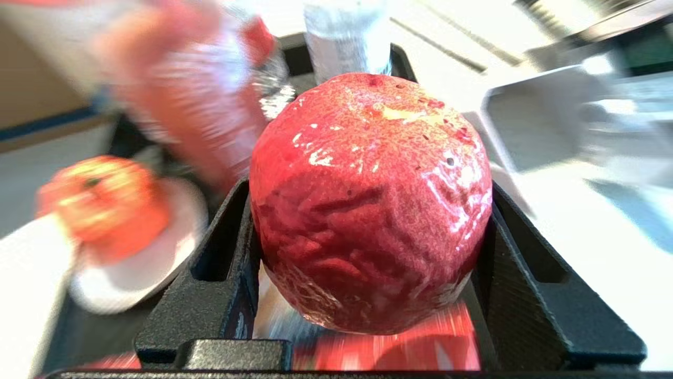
### What distance is the orange-red fruit seen at (102, 205) from the camera at, in mm? Just the number.
240

### How far is the spot at (596, 281) from the orange-red fruit seen at (102, 205), in mm? Just the number.
329

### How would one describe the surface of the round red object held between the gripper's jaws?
Its shiny skin is wrinkled and marked with small dark spots.

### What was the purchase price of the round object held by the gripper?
The photo does not reveal its price.

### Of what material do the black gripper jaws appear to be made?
Apparently black plastic

